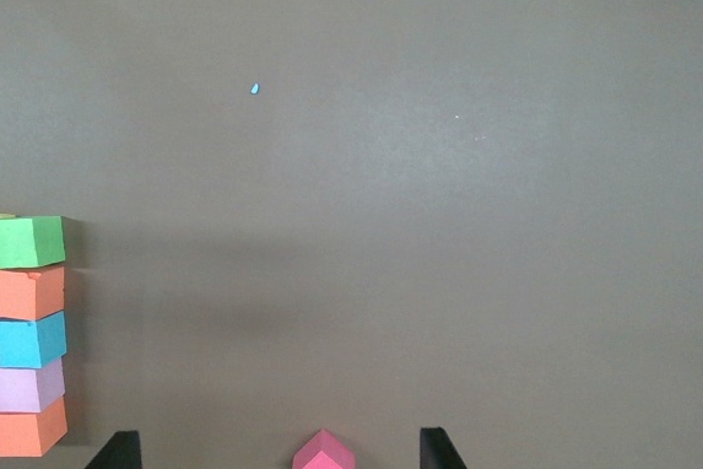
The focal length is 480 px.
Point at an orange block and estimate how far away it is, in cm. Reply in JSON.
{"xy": [25, 435], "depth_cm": 60.9}
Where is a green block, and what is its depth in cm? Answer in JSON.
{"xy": [22, 242], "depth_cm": 56.6}
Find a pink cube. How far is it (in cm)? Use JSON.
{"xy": [323, 468], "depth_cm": 59.7}
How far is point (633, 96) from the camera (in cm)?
56.0
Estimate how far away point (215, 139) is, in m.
0.60
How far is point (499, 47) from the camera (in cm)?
55.9
